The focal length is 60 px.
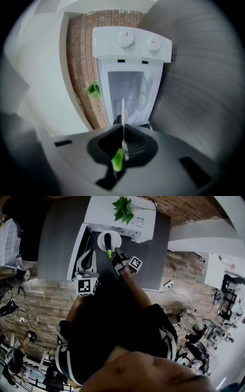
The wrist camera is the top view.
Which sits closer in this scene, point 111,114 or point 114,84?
point 111,114

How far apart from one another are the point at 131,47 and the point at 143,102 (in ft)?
0.847

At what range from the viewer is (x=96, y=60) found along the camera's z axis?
14.1 cm

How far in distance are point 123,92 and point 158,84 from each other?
1.061 feet

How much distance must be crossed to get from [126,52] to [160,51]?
0.336ft

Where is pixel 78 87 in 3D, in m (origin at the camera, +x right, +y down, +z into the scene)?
(-0.488, -0.106, 0.524)

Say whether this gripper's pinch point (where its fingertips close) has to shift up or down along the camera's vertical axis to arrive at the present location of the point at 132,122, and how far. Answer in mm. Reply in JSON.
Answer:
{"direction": "down", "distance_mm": 98}

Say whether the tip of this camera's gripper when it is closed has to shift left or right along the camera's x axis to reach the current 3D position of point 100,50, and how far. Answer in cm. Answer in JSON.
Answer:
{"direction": "left", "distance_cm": 4.7}

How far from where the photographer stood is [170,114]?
0.585ft

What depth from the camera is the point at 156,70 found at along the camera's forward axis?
0.599 feet

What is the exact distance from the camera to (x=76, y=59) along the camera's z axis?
0.396 metres

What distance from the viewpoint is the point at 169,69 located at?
166 mm

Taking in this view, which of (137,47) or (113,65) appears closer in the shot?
(137,47)

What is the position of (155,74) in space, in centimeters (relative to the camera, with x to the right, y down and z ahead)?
(12.1, -8.3, 19.2)

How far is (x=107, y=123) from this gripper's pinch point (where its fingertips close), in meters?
0.883

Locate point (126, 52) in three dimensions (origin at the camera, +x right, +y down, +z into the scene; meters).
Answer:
(0.007, -0.109, 0.121)

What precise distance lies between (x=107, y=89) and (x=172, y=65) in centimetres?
24.2

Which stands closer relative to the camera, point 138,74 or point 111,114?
point 111,114

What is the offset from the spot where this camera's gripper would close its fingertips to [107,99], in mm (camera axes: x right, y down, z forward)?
(-53, -42, 107)

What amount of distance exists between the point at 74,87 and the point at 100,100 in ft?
1.091

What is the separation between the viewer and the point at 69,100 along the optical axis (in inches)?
17.65

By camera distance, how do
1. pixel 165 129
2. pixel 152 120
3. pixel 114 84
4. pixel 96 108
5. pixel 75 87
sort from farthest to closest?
pixel 96 108, pixel 75 87, pixel 114 84, pixel 152 120, pixel 165 129

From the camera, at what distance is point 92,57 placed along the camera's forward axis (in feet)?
1.368

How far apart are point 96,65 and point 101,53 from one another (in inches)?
1.74

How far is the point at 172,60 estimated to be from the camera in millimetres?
145

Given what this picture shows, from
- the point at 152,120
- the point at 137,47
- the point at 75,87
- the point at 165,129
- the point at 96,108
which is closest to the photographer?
the point at 137,47

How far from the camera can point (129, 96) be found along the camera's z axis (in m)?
0.531
